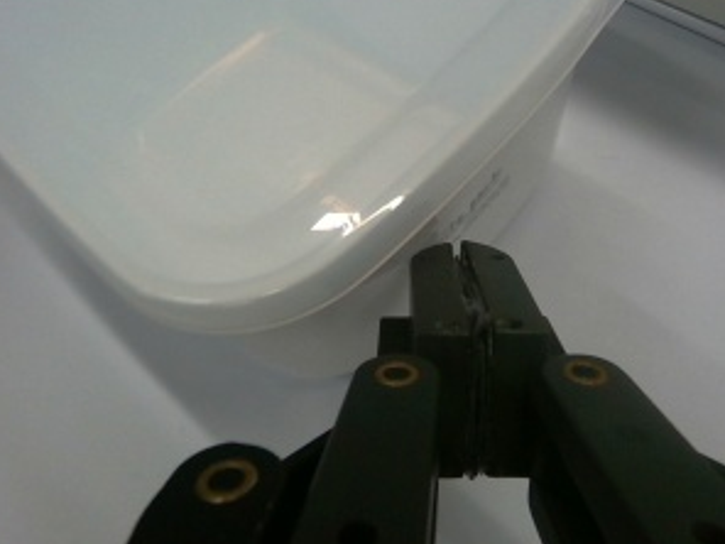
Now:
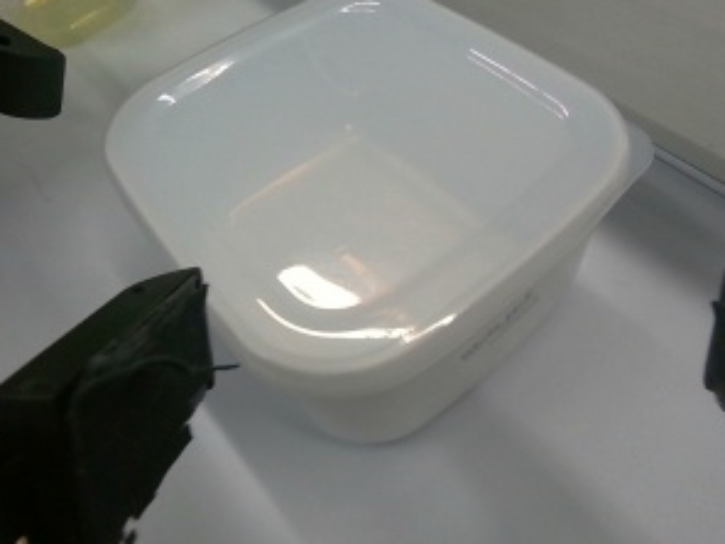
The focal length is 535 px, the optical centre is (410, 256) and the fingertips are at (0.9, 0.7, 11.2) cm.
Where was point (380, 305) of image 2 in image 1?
[307, 202]
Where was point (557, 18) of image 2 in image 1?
out of view
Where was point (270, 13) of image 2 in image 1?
out of view
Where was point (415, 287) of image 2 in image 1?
[345, 177]
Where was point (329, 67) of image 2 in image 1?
out of view
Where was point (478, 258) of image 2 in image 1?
[417, 134]
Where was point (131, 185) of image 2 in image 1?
out of view
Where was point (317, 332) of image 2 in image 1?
[236, 250]
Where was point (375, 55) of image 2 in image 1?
out of view
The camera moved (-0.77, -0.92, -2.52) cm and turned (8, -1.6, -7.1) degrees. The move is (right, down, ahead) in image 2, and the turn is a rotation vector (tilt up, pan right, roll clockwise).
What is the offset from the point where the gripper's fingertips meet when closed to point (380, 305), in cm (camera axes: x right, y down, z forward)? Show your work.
In image 1: (307, 202)
Lens distortion: small
Corrected for the turn = (307, 202) rotated by (-8, 1.6, 7.1) degrees = (326, 266)
Disparity in x = 326 - 380 = -54 px
Pixels from centre = 326 - 410 = -84 px
Depth = (focal length × move right - pixels from centre × move ahead) / disparity = (535 × (-0.77) - (-84) × (-2.52)) / (-54) = (-411.95 - 211.68) / (-54) = -623.63 / (-54) = 11.5 cm
Right of the camera = (x - centre x) × depth / focal length = (380 - 410) × 11.5 / 535 = -0.6 cm
Down from the camera = (y - centre y) × depth / focal length = (305 - 256) × 11.5 / 535 = 1.1 cm
Offset = (right, down, depth) - fingertips = (-0.6, 1.1, 11.5) - (0.9, 0.7, 11.2) = (-1.5, 0.4, 0.3) cm
Is that point where the fingertips would close? yes
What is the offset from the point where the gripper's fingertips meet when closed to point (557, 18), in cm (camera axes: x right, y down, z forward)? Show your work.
In image 1: out of view, so can't triangulate
Depth by eye ≈ 24.8 cm
Right of the camera = (x - centre x) × depth / focal length = (557 - 410) × 24.8 / 535 = 6.8 cm
Down from the camera = (y - centre y) × depth / focal length = (18 - 256) × 24.8 / 535 = -11.0 cm
Offset = (right, down, depth) - fingertips = (6.8, -11.0, 24.8) - (0.9, 0.7, 11.2) = (5.9, -11.7, 13.6) cm
Is that point where the fingertips would close? no
